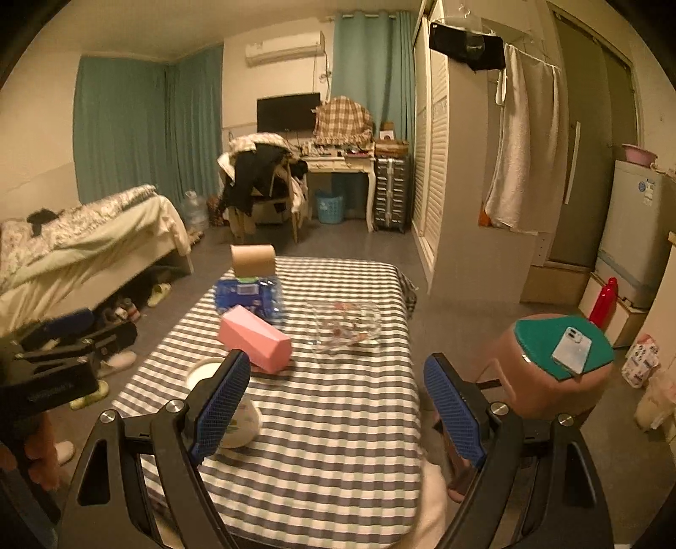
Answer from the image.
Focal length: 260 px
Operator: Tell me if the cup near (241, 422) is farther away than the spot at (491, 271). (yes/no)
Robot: no
